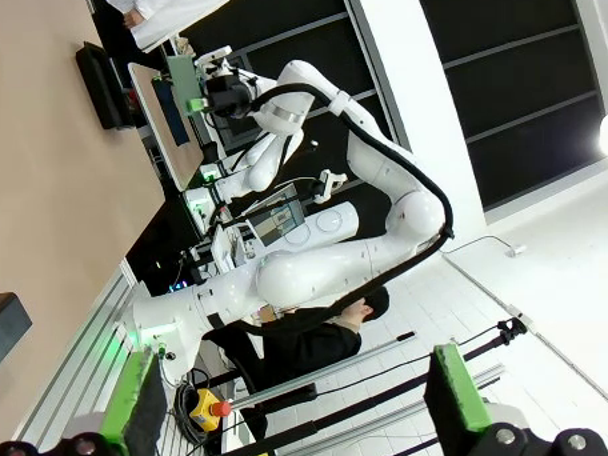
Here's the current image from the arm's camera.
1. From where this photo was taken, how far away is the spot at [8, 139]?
18.7 inches
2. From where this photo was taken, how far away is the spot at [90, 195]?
26.8 inches
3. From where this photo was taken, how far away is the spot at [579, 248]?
170.5 inches
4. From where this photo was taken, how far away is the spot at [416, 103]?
198.1 inches
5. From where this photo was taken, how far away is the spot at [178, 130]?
92.4 inches
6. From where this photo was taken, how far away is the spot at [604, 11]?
182.1 inches
